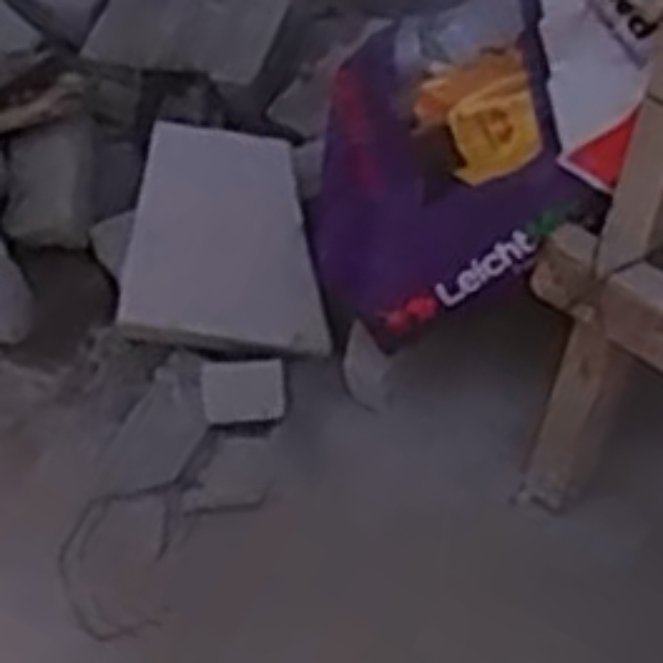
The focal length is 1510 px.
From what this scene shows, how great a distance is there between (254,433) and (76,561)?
184 mm

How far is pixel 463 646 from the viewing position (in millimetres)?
1258

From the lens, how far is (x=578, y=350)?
46.97 inches

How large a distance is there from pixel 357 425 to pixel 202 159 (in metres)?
0.288

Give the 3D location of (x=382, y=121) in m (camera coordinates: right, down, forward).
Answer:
(0.043, -0.177, 1.273)

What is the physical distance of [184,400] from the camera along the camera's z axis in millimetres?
1381

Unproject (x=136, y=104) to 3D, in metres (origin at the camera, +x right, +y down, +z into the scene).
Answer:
(-0.193, -0.227, 1.522)

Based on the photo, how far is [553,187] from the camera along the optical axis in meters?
1.184

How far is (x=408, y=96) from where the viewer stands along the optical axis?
1257 mm

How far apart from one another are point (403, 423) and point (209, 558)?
0.661 ft

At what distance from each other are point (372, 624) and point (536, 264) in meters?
0.340

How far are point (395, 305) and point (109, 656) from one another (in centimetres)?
37.4

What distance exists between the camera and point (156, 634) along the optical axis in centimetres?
129.0

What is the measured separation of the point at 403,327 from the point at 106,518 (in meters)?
0.322

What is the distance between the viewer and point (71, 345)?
4.623 feet

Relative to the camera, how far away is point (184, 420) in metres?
1.374

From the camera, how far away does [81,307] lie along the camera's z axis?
4.691 ft

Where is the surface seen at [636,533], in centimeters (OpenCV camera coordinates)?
(25.6, 16.9, 126.4)
